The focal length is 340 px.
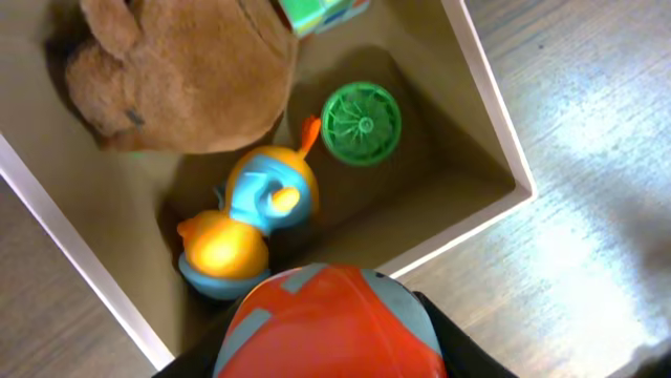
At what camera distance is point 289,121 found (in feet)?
0.755

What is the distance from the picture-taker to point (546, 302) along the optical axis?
0.926 ft

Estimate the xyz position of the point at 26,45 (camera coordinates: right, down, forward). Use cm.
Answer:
(-15.7, -7.3, 17.1)

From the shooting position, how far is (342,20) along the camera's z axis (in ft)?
0.721

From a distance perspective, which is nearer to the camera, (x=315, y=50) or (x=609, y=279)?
(x=315, y=50)

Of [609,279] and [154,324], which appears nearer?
[154,324]

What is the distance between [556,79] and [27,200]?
31.6 cm

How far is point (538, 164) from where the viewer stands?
0.845 feet

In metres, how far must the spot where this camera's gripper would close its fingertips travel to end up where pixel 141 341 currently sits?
0.108

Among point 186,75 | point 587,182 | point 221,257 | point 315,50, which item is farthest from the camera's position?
point 587,182

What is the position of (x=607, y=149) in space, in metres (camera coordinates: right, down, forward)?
(0.210, -0.031, 0.261)

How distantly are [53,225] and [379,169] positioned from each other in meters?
0.180

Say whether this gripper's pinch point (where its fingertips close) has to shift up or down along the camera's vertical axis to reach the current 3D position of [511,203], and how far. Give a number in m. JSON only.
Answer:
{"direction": "up", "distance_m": 0.028}

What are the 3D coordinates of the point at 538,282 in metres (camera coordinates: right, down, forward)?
(0.166, 0.077, 0.278)

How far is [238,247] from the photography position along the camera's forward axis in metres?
0.190

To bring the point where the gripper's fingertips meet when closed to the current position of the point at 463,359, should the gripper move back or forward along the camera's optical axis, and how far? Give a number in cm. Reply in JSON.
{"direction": "back", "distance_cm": 3.6}

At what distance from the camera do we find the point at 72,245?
13.9 centimetres

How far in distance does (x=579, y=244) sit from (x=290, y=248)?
232mm

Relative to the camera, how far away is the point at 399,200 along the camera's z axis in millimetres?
230

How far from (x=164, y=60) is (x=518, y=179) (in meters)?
0.160

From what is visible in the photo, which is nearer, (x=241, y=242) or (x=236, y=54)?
(x=236, y=54)

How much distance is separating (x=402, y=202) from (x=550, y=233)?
0.458ft

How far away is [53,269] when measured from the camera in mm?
238

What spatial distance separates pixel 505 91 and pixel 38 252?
350mm

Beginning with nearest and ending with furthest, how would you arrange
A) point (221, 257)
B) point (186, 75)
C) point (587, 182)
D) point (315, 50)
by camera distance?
1. point (186, 75)
2. point (221, 257)
3. point (315, 50)
4. point (587, 182)

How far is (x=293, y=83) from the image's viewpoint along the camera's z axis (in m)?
0.227

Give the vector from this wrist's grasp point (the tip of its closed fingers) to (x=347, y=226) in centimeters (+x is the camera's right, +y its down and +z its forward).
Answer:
(0.9, -0.8, 14.4)
